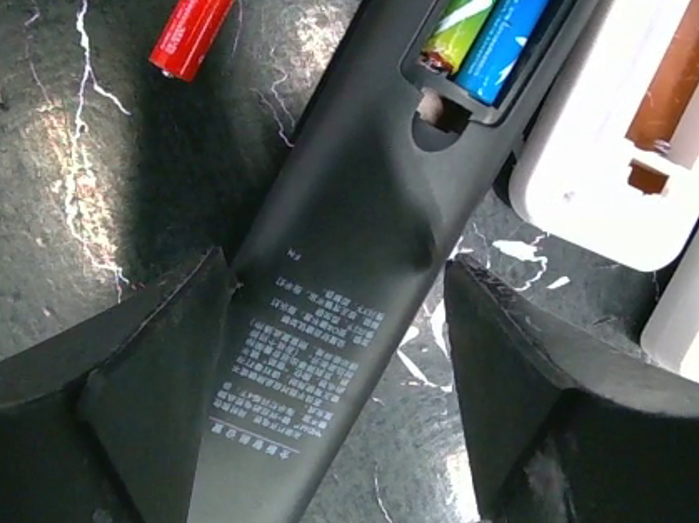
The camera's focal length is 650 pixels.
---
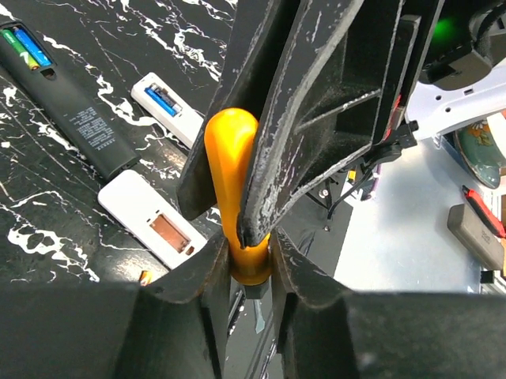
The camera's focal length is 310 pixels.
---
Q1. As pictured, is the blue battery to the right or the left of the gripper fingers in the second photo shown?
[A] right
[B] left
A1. B

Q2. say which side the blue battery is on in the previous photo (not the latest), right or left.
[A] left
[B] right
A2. B

